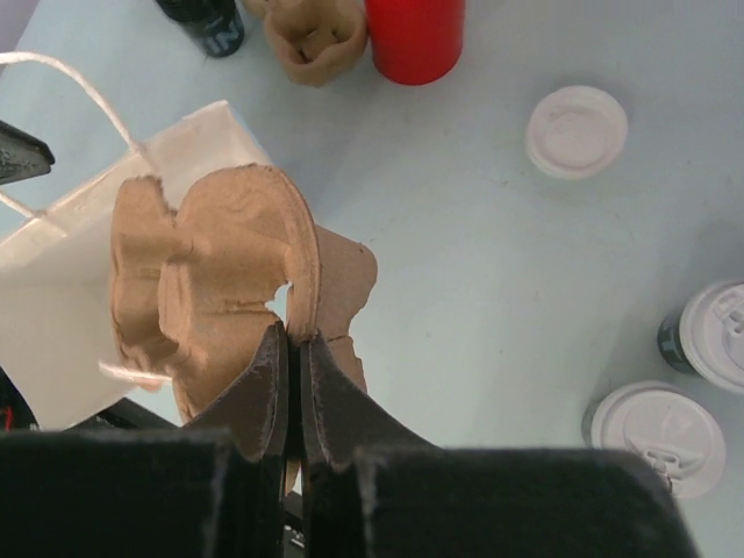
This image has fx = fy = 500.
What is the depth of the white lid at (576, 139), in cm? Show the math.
True size: about 9.5 cm
Endpoints: (576, 86), (576, 178)
Apparent size = 178 - 86 = 92 px
Distance = focal length * true size / apparent size = 500 * 9.5 / 92 = 51.6 cm
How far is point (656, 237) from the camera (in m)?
0.497
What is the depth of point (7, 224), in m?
0.692
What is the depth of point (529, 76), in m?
0.559
